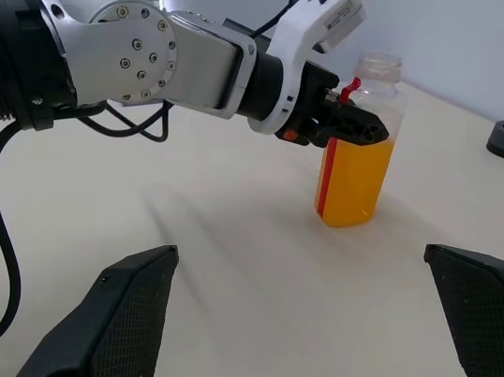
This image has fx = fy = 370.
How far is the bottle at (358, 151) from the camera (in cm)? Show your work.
True size ≈ 16.2 cm
Endpoints: (335, 227), (388, 54)
Apparent size = √((388 - 335)² + (227 - 54)²) = 181 px
Distance = focal length × true size / apparent size = 370 × 16.2 / 181 = 33.1 cm
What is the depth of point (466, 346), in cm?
8.3
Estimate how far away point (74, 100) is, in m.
0.206
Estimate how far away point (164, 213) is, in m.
0.372
